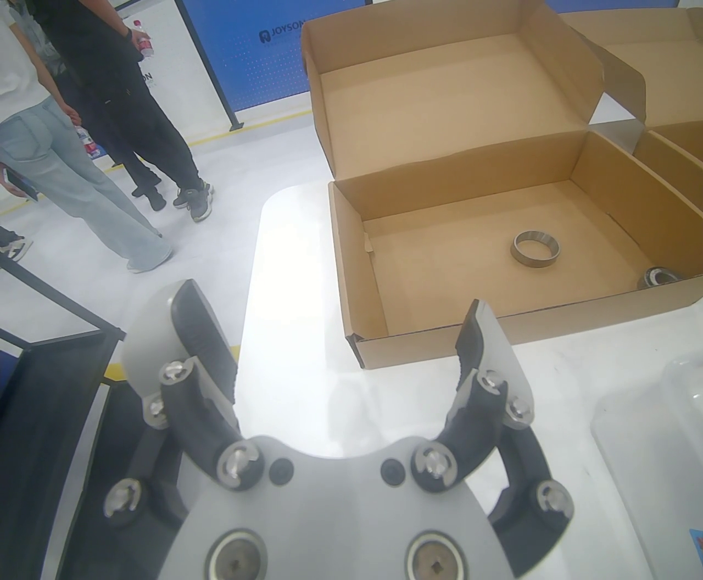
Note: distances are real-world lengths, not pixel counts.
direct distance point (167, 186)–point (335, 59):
236.4 centimeters
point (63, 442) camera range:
57.4 centimeters
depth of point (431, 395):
22.4 centimeters
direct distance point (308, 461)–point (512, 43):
54.4 centimeters
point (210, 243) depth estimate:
158.7 centimeters
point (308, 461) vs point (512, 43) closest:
Point (308, 461)
